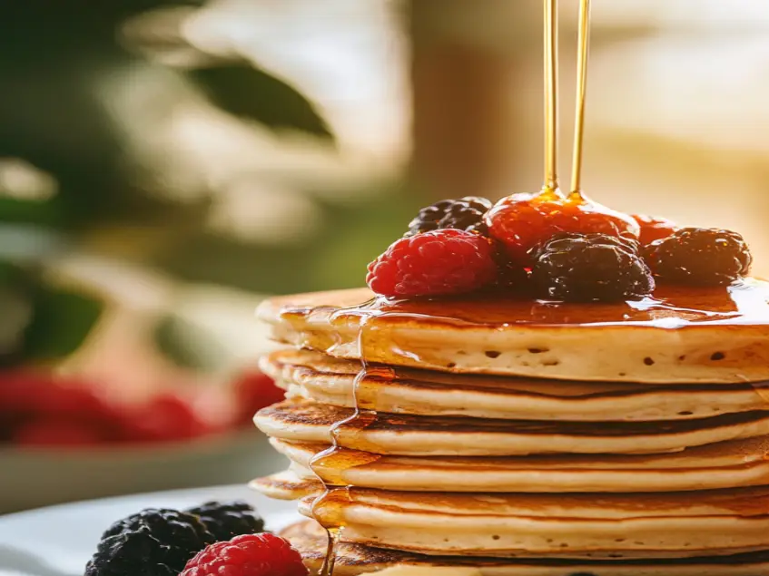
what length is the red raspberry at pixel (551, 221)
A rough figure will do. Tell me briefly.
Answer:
3 centimetres end to end.
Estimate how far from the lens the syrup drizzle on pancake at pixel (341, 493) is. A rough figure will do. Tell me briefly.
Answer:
Roughly 36 centimetres from the viewpoint.
